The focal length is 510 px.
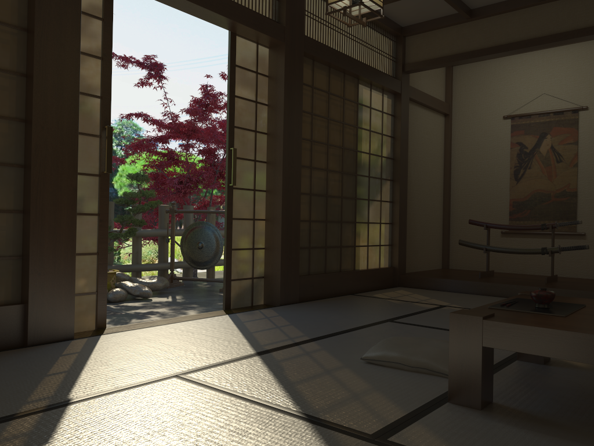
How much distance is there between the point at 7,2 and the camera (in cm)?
276

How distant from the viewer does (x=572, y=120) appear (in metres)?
6.07

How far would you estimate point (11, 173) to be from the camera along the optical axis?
279 centimetres

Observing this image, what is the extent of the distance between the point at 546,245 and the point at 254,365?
4.98m

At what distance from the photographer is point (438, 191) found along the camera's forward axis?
6893mm

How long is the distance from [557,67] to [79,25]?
217 inches

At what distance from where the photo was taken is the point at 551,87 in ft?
20.4

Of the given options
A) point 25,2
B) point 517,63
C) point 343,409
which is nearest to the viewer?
point 343,409

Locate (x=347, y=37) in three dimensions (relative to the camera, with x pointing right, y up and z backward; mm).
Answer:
(517, 1887, -5237)

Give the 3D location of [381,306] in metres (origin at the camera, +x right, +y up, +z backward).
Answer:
(0.72, -0.71, -4.37)

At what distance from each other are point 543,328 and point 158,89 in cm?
983

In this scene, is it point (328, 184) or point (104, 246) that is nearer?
point (104, 246)

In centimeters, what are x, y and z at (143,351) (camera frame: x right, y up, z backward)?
(-81, -67, -271)

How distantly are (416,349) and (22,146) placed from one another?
2.37 m

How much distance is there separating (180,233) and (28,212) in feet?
13.3

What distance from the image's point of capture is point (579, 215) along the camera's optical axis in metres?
6.02

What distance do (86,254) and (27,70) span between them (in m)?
1.12

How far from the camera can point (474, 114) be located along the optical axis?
6833mm

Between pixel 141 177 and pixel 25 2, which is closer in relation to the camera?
pixel 25 2

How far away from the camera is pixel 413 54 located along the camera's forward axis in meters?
5.92

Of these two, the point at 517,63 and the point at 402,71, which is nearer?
the point at 402,71

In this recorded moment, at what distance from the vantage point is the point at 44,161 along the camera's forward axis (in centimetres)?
283

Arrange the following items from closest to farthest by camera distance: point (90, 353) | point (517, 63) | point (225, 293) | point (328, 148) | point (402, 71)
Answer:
1. point (90, 353)
2. point (225, 293)
3. point (328, 148)
4. point (402, 71)
5. point (517, 63)
